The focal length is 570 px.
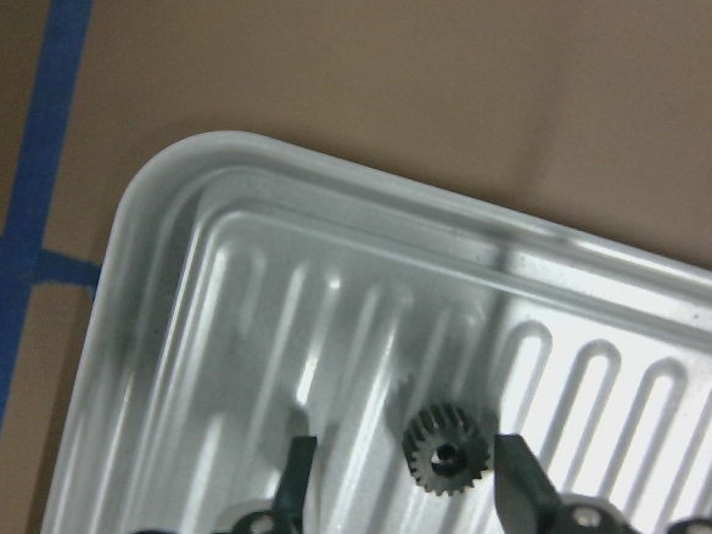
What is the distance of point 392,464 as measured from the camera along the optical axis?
15.8 centimetres

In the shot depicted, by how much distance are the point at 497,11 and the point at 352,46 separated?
0.123 feet

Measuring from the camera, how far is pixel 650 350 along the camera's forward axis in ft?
0.51

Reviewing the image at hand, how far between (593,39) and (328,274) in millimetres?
91

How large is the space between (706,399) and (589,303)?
0.150 feet

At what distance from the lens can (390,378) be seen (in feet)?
0.51

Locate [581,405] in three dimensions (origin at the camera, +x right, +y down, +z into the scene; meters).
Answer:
(0.063, 0.039, 0.158)

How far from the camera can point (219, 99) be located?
0.14 meters

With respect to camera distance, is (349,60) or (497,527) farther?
(497,527)

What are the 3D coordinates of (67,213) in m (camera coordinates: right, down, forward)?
(-0.074, -0.014, 0.146)

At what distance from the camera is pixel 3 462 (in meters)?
0.16

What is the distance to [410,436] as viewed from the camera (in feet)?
0.50

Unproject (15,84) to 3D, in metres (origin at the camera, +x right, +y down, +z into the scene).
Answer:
(-0.085, -0.045, 0.141)

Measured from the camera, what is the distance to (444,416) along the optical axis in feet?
0.49

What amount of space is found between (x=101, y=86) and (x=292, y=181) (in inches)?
2.08

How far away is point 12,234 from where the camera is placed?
0.481 feet

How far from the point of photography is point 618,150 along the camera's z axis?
0.487ft

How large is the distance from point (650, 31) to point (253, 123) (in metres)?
0.10

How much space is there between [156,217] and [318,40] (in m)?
0.06
